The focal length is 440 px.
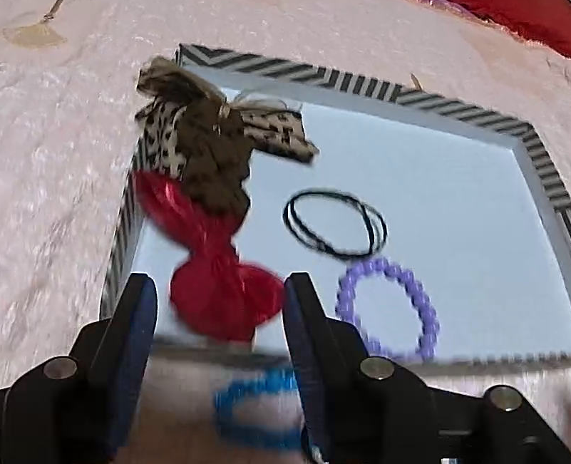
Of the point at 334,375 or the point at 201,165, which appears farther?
the point at 201,165

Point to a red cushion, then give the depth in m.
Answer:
[527,14], 0.639 m

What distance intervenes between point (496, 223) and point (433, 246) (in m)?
0.075

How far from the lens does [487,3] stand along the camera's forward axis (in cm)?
67.3

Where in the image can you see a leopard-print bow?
[201, 137]

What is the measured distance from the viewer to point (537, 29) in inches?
24.76

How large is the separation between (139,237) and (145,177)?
3.7 centimetres

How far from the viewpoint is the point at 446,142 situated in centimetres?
36.6

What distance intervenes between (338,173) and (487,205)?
133 mm

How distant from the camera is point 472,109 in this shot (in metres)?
0.354

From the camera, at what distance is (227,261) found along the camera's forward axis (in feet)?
0.739

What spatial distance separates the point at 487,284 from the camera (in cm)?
28.5

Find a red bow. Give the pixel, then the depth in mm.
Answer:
[215,264], 216 mm

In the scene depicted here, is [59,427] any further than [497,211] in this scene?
No

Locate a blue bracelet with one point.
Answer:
[257,407]

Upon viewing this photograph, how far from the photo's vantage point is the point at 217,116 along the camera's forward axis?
0.267 metres

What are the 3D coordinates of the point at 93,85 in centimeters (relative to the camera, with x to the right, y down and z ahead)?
(-15.0, -11.4, 30.7)

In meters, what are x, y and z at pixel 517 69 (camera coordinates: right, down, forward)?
(0.336, -0.213, 0.527)

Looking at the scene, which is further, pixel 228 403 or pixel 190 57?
pixel 190 57

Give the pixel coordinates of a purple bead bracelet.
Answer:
(388, 316)

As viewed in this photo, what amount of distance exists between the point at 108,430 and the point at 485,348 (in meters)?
0.248

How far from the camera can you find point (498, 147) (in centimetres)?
38.5

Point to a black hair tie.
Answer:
(334,222)
